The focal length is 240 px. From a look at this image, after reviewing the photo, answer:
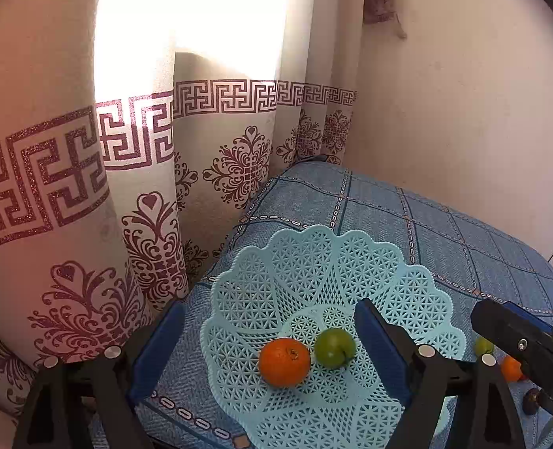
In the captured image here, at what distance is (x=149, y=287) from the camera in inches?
8.01

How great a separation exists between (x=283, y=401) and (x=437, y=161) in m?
1.172

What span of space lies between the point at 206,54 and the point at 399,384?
36.3 cm

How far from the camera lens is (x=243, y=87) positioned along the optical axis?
0.959ft

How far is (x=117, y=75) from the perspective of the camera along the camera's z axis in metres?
0.104

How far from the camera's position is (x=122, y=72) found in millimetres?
105

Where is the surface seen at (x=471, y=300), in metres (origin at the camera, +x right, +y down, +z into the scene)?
(0.285, 0.105, 0.255)

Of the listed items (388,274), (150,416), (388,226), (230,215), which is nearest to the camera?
(150,416)

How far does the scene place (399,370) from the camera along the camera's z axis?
2.51 inches

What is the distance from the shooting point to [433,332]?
0.176 m

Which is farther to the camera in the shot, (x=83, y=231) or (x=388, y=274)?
(x=388, y=274)

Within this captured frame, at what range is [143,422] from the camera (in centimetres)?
11.4

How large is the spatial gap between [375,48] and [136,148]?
1129 millimetres

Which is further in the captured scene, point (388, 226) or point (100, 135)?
point (388, 226)

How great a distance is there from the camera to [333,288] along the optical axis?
244 mm

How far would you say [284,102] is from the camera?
1.406 feet

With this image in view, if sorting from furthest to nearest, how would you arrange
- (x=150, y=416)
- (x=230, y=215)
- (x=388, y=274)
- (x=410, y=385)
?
(x=230, y=215)
(x=388, y=274)
(x=150, y=416)
(x=410, y=385)

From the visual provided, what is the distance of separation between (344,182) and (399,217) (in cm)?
14.0

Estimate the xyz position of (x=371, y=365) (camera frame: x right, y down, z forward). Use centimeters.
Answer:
(8.7, 12.5, 18.0)

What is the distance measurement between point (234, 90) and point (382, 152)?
94.8 cm

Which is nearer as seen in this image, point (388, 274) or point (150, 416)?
point (150, 416)

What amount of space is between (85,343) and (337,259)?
24.0 cm

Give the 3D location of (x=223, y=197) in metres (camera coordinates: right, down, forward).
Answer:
(-0.084, -0.043, 0.384)
